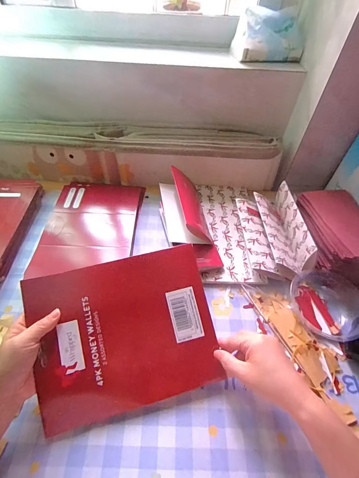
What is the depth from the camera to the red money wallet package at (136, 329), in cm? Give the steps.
Opposite edges: (33, 373), (216, 334)
Real size parallel to the image plane ≈ 25.2 cm
Apparent size = √((216 - 33)² + (373 - 334)²) = 187 px
Focal length ≈ 250 px
Depth = focal length · real size / apparent size = 250 · 25.2 / 187 = 33.7 cm
